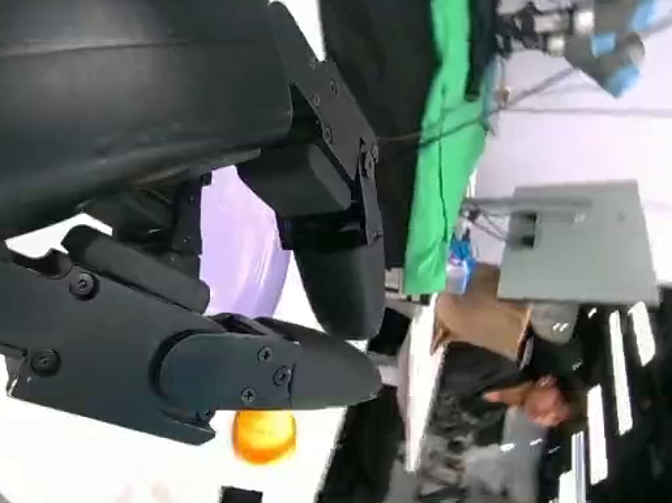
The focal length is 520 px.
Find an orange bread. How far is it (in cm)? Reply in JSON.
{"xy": [264, 437], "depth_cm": 46.9}
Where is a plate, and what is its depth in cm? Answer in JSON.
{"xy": [248, 237], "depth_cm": 45.5}
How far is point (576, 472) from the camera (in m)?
4.681
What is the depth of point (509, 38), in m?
1.201
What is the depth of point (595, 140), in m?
1.980
